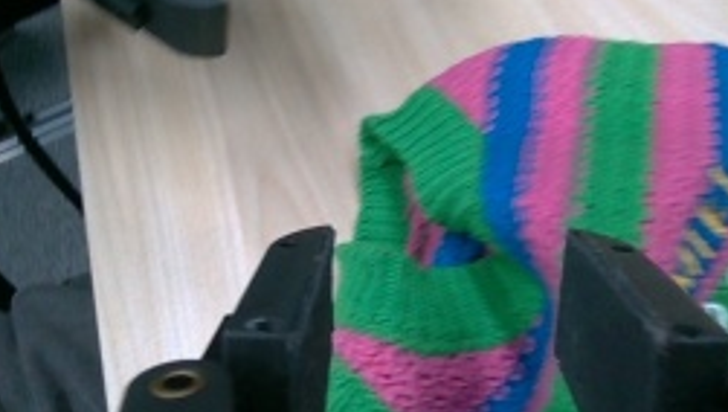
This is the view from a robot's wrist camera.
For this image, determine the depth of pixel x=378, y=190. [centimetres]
Maybe 19.6 centimetres.
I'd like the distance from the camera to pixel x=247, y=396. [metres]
0.070 metres or so.
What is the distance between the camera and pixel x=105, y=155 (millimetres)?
Its depth is about 255 millimetres.
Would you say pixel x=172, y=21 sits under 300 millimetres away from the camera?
yes
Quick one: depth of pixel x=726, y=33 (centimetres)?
Somewhere near 20.9 centimetres.
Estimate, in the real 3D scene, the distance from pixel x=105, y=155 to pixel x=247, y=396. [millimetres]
Close to 210 millimetres.
